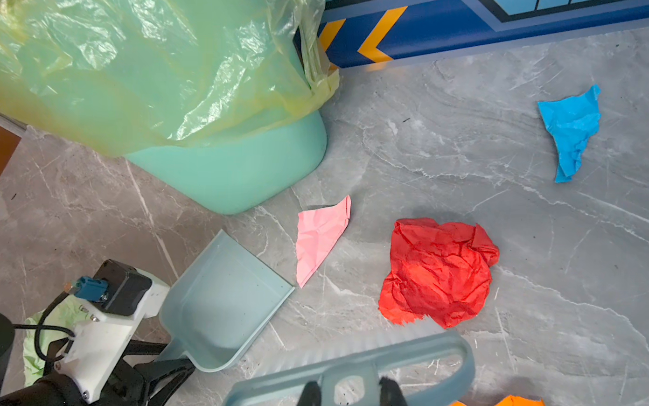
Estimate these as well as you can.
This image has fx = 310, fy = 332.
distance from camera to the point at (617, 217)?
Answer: 0.272 m.
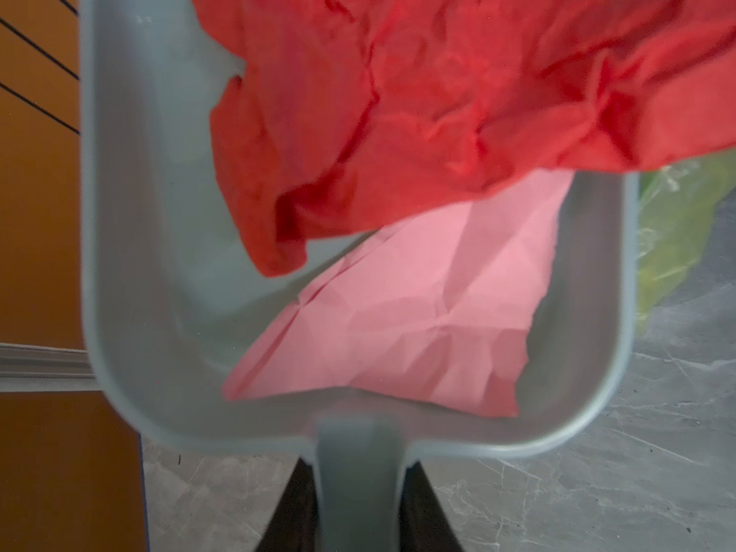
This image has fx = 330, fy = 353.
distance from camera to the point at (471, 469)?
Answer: 0.342 m.
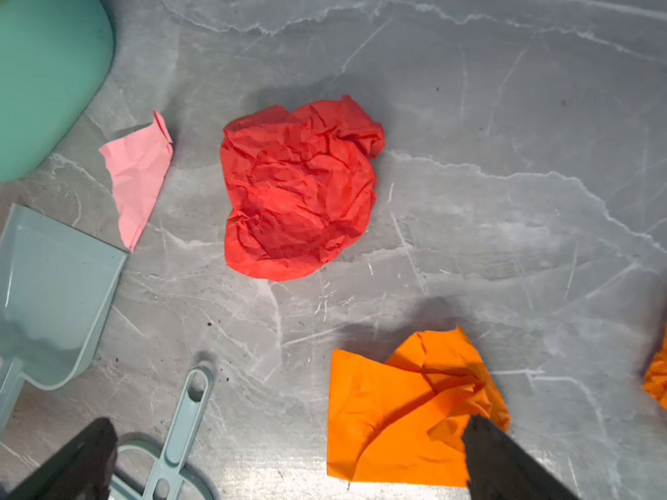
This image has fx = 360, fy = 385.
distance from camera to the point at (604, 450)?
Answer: 0.218 m.
